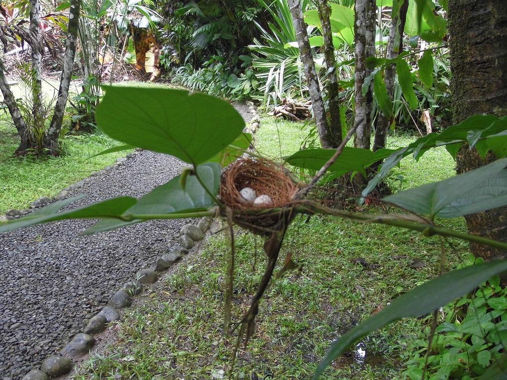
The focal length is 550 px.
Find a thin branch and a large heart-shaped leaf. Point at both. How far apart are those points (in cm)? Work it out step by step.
Thin branch: pixel (329, 163), depth ~ 52.8 cm
Large heart-shaped leaf: pixel (170, 121), depth ~ 44.5 cm
Gap across the image ~ 14.2 cm
Depth gap = 52.8 - 44.5 = 8.3 cm
Distance = sqrt(gap across the image**2 + depth gap**2) = sqrt(14.2**2 + 8.3**2) = 16.4 cm
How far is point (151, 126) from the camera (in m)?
0.45
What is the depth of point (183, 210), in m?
0.50
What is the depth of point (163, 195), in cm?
53.0
